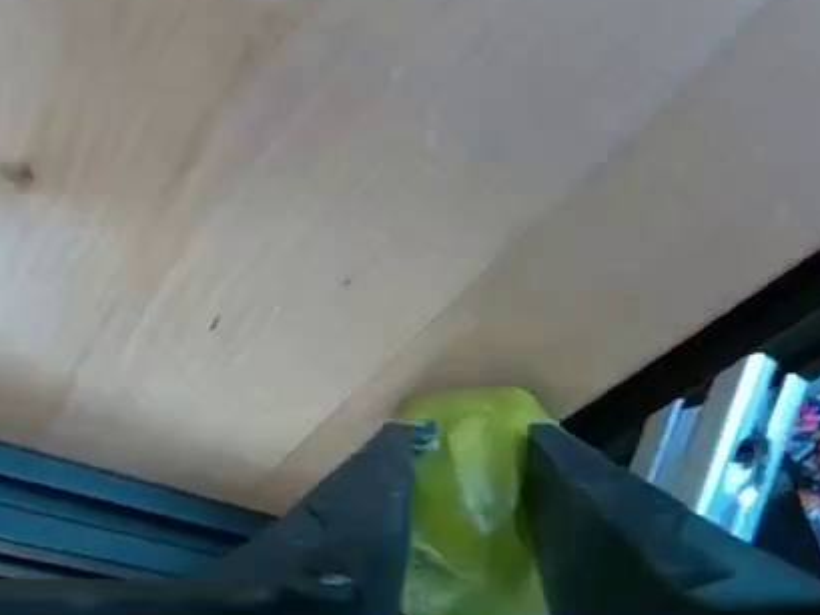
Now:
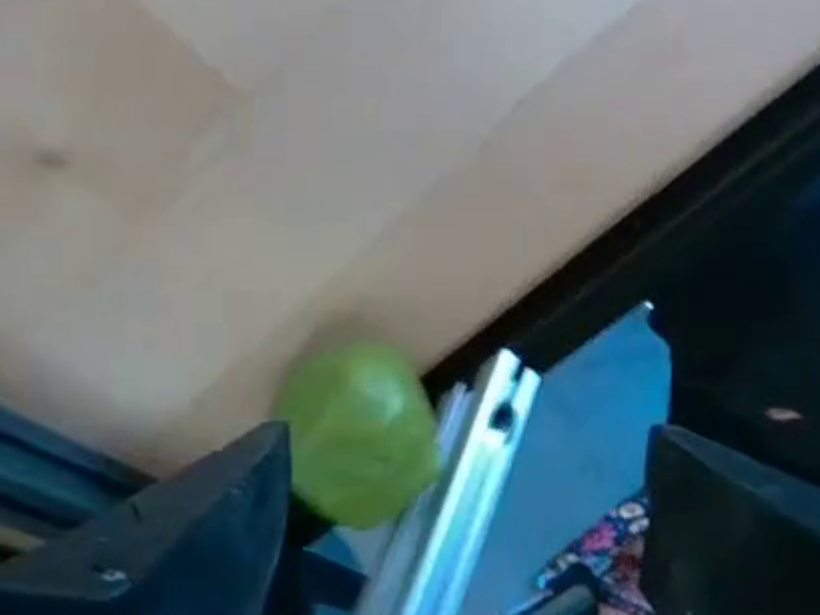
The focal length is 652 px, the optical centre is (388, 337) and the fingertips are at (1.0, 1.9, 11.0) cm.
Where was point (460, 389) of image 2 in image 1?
[676, 405]
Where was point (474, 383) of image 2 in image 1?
[705, 395]
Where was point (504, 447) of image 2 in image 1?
[751, 489]
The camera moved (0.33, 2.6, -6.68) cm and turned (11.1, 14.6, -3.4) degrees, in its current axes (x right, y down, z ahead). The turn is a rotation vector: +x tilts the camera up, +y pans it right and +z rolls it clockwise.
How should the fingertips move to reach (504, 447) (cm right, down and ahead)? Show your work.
Match in image 1: (751, 489)
Lens distortion: small
With the camera's turn undone = (751, 489) rotated by (-11.1, -14.6, 3.4) degrees = (560, 624)
Parallax in y = 624 - 447 = 177 px
Pixels from centre = 624 - 337 = 287 px
Depth = (focal length · move down - pixels from centre · move ahead) / parallax = (652 · 2.6 - 287 · (-6.68)) / 177 = (1695.2 - (-1917.16)) / 177 = 3612.36 / 177 = 20.4 cm
Right of the camera = (x - centre x) · depth / focal length = (504 - 388) · 20.4 / 652 = 3.6 cm
Down from the camera = (y - centre y) · depth / focal length = (447 - 337) · 20.4 / 652 = 3.4 cm
Offset = (right, down, depth) - fingertips = (3.6, 3.4, 20.4) - (1.0, 1.9, 11.0) = (2.6, 1.5, 9.4) cm
Between the fingers? no
